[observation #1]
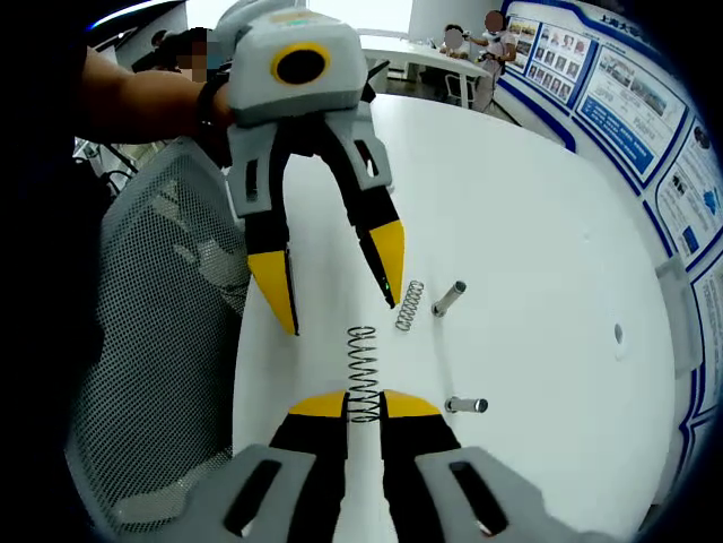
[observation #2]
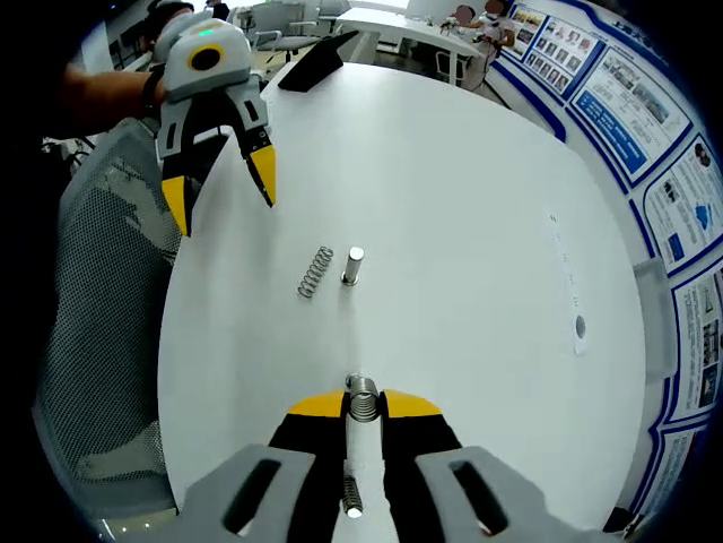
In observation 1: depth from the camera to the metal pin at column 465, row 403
It's 16.5 centimetres away.
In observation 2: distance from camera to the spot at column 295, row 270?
23.2 centimetres from the camera.
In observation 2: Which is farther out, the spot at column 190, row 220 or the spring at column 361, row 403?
It would be the spot at column 190, row 220.
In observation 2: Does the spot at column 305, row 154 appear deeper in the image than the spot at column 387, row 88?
No
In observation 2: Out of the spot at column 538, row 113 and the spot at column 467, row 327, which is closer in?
Closer: the spot at column 467, row 327
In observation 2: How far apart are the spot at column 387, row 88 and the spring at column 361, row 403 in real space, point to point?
My estimate is 57.2 centimetres.
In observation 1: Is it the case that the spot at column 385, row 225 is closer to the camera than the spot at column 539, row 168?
Yes
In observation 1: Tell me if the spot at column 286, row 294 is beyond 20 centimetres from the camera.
No
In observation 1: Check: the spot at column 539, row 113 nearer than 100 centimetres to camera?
No
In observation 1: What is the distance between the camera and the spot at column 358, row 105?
12.1 centimetres, roughly.
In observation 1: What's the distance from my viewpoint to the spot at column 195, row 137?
Approximately 17.2 centimetres.
